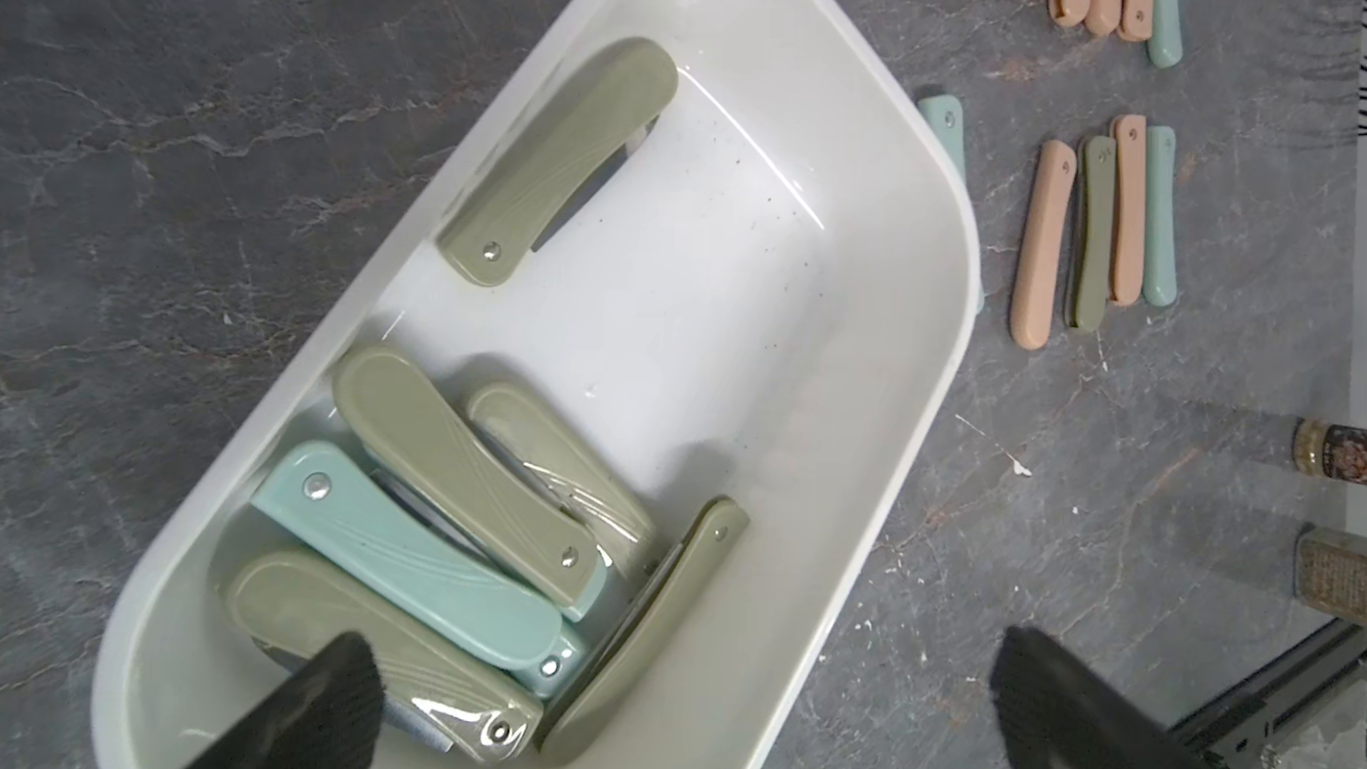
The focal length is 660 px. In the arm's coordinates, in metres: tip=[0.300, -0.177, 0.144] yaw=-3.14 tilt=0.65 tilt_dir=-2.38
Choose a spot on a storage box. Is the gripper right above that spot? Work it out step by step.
Storage box: pixel (717, 325)
Where the gripper would land: (493, 453)
Offset right in the image ≈ 0.089 m
Offset up in the image ≈ 0.031 m
Image right, in the arm's axes = (cos(yaw), sin(yaw)) = (cos(-3.14), sin(-3.14)) = (-1.000, -0.002)
Image up, in the arm's axes = (-sin(yaw), cos(yaw)) = (0.002, -1.000)
Move = offset right * image right + offset up * image up = 0.089 * (-1.000, -0.002) + 0.031 * (0.002, -1.000) = (-0.089, -0.031) m
Target = tip + move = (0.300, -0.177) + (-0.089, -0.031) = (0.211, -0.208) m
Length of the move = sqrt((-0.089)^2 + (-0.031)^2) = 0.094 m
Lined up (within 0.02 m)? 0.094 >= 0.02, so no
